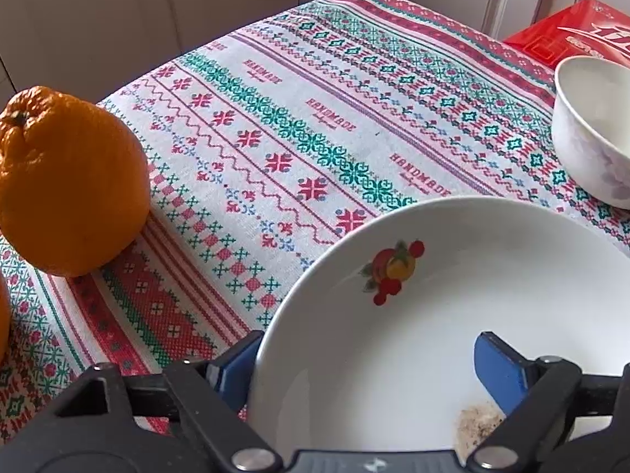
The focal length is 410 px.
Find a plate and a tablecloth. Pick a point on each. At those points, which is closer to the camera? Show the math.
Plate: at (490, 289), depth: about 16.8 cm
Tablecloth: at (291, 129), depth: about 24.0 cm
Comparison: 16.8 < 24.0
Closer: plate
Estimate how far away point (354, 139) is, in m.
0.238
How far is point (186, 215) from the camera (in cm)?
19.8
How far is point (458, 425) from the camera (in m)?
0.143
